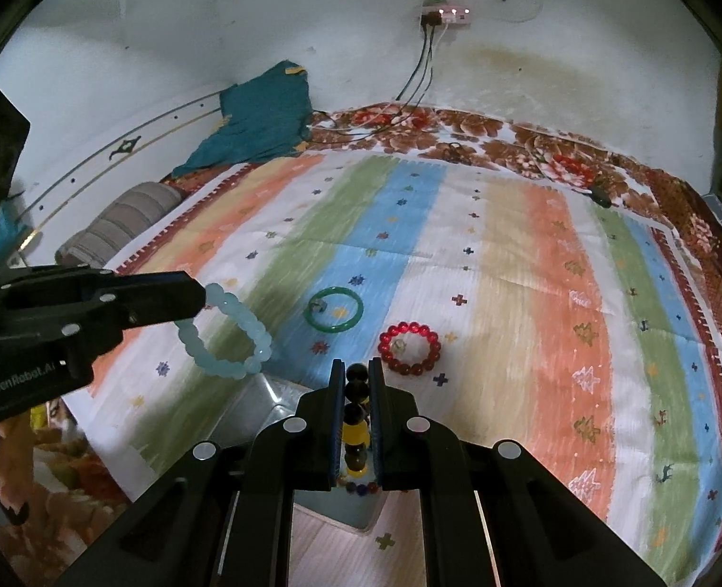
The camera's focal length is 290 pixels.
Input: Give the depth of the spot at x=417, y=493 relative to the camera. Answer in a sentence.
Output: Its depth is about 8 inches.
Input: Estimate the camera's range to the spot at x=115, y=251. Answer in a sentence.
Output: The spot at x=115, y=251 sits about 20 inches away.
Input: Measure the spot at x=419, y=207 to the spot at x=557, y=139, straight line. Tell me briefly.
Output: Roughly 25 inches.
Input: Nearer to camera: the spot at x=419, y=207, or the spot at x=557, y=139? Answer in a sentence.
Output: The spot at x=419, y=207 is closer.
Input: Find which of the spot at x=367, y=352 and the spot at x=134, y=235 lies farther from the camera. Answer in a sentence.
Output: The spot at x=134, y=235 is the farther one.
